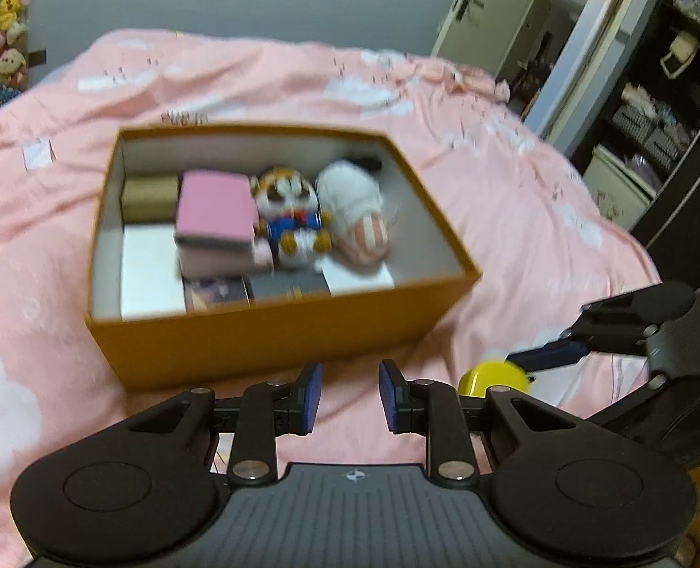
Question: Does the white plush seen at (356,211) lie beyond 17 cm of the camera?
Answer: Yes

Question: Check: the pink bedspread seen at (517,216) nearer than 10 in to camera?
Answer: No

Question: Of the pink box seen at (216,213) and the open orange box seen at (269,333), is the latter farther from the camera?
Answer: No

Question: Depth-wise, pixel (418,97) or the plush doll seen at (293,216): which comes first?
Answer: The plush doll seen at (293,216)

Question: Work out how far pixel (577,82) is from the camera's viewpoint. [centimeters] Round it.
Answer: 228 cm

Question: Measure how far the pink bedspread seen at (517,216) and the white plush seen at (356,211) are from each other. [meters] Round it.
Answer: 0.21 m

